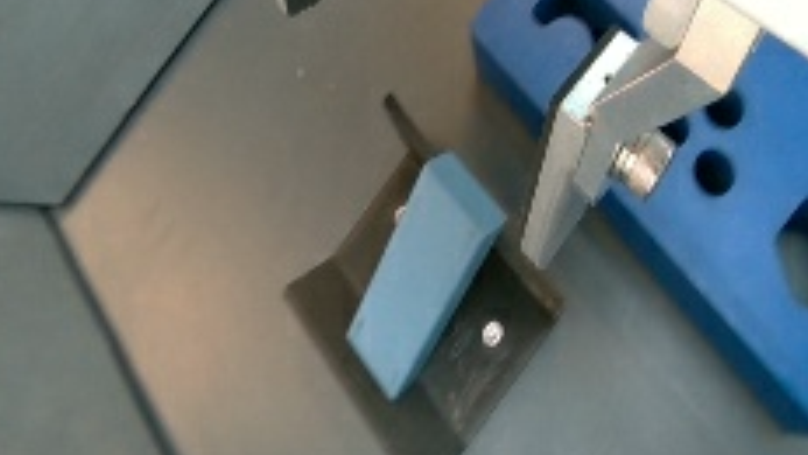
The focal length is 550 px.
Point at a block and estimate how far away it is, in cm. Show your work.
Pixel: (445, 229)
Endpoints: (382, 258), (461, 297)
Size in the image = √((461 − 382)² + (297 − 258)²) = 88 px
Actual size ≈ 4.5 cm
Depth = focal length × actual size ÷ size in the image = 550 × 4.5 ÷ 88 = 28.1 cm
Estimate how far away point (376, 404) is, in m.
0.30
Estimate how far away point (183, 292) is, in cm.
38.0
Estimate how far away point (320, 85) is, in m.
0.38
